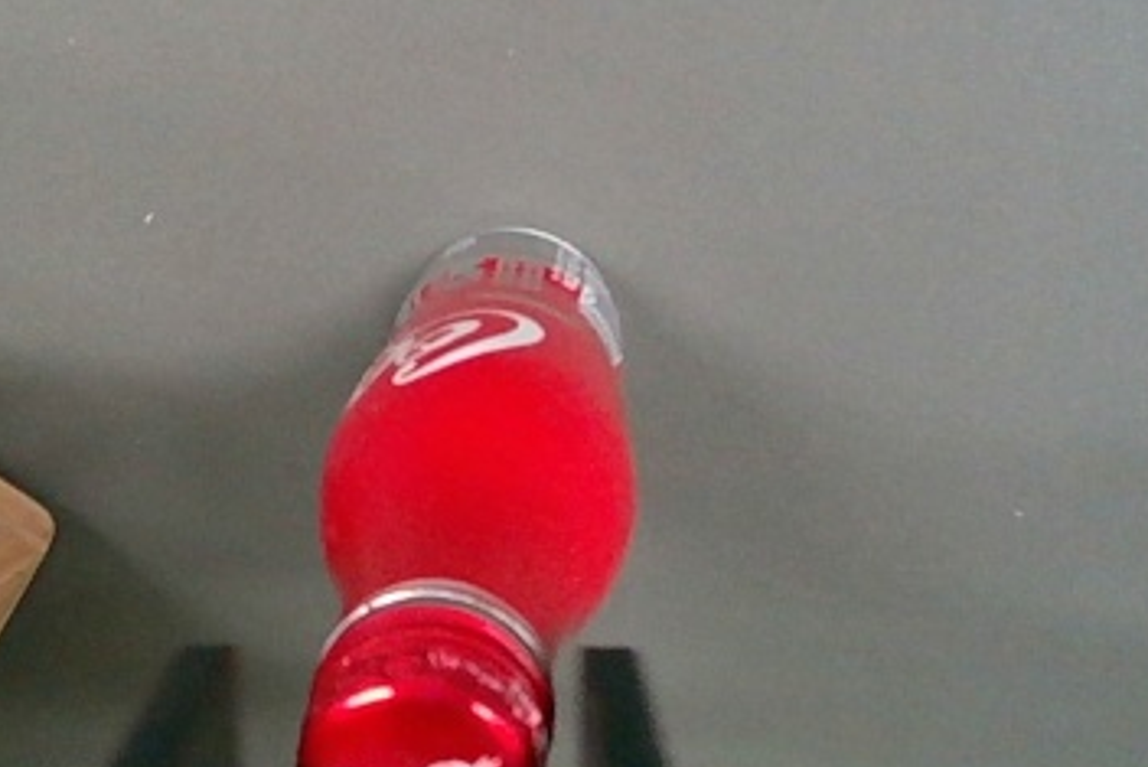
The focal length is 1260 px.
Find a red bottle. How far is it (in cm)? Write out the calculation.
Location: (477, 474)
Endpoints: (324, 544), (613, 570)
Size in the image = √((613 - 324)² + (570 - 544)²) = 290 px
Physical size ≈ 4.4 cm
Depth = focal length × physical size / size in the image = 1260 × 4.4 / 290 = 19.1 cm
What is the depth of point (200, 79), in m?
0.30
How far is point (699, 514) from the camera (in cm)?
32.0
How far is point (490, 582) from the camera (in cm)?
17.3
